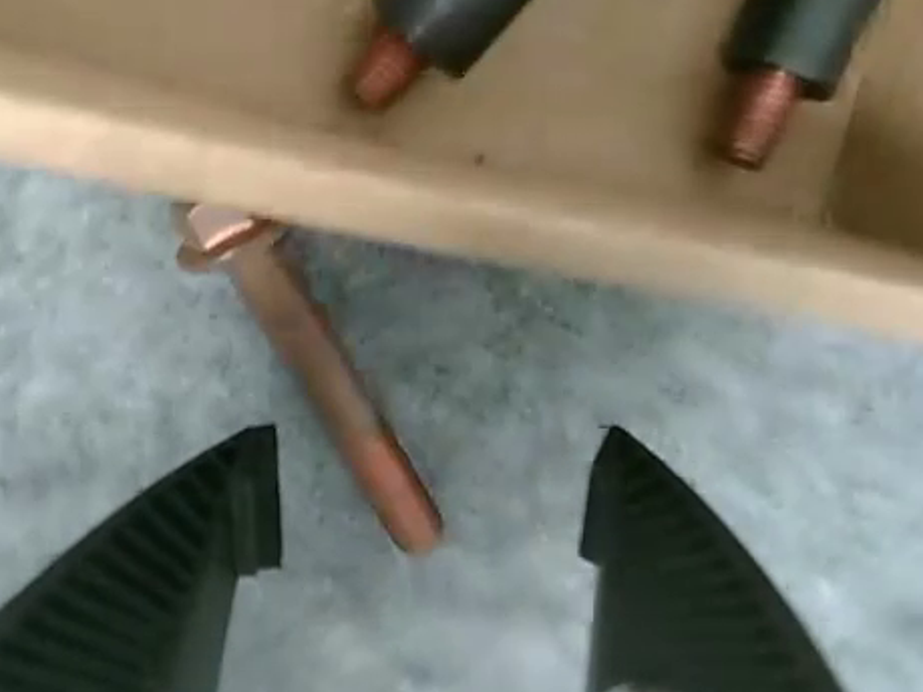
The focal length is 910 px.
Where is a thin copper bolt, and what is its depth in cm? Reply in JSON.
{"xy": [387, 69], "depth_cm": 13.4}
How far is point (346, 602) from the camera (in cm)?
16.6
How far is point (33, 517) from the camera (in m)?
0.15
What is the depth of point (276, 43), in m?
0.14
